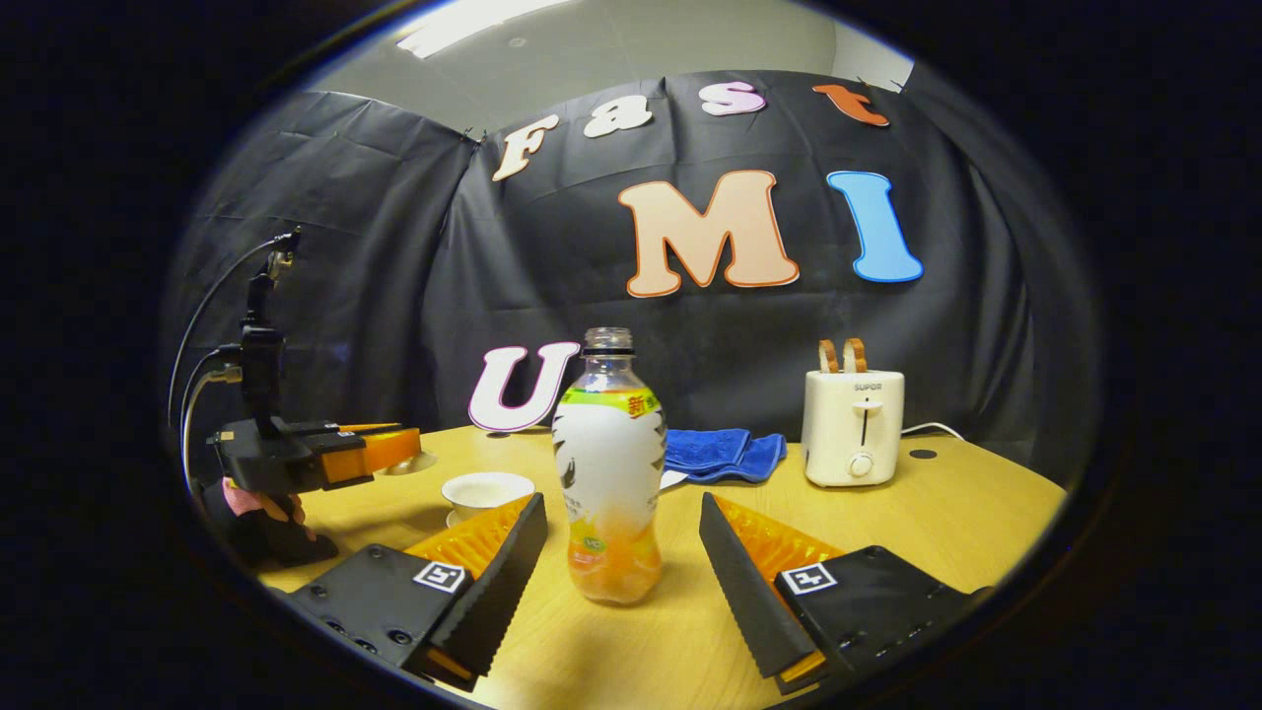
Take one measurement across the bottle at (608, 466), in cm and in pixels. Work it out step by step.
Physical span ≈ 6.2 cm
Edge pixels: (556, 466), (664, 466)
Apparent span = 664 - 556 = 108 px
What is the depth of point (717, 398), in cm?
65.1
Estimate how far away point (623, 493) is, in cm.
16.3
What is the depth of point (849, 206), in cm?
48.4
